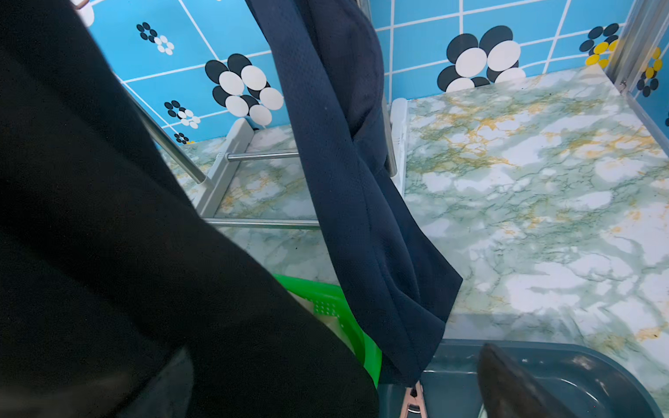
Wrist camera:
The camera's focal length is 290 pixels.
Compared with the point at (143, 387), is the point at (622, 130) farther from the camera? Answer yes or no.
yes
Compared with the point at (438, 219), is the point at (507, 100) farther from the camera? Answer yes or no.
yes
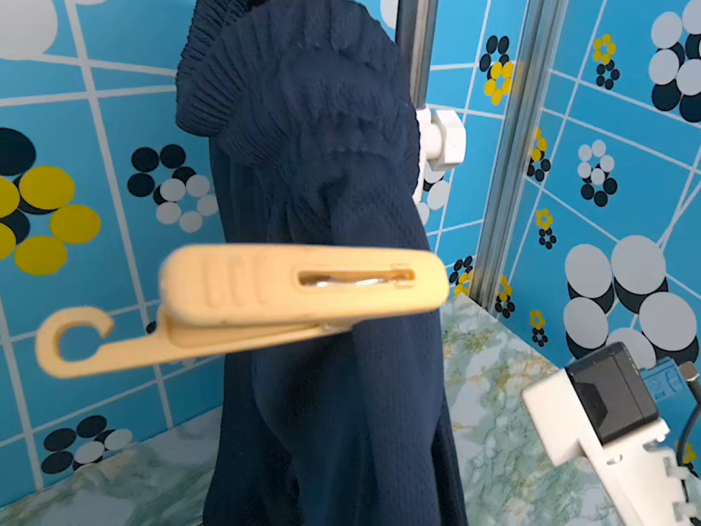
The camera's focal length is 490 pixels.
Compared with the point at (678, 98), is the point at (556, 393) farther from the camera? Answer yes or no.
no
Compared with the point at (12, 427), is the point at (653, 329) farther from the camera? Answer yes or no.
yes
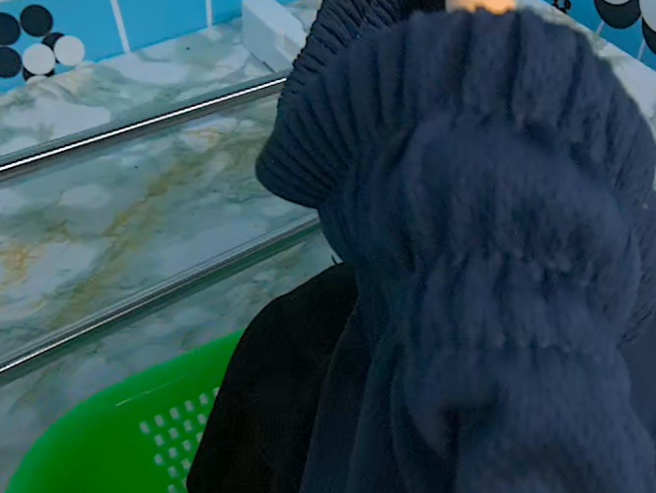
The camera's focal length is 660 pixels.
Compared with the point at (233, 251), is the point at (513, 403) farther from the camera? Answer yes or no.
no
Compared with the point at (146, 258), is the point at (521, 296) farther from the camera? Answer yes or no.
no
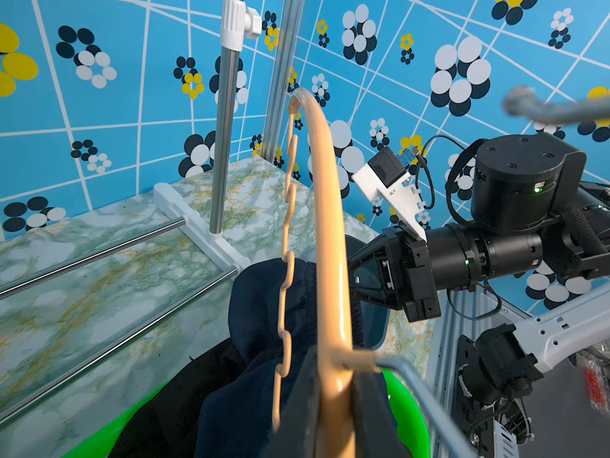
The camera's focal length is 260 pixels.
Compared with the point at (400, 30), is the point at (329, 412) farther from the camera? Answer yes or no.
no
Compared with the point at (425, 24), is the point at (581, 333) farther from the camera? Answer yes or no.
no
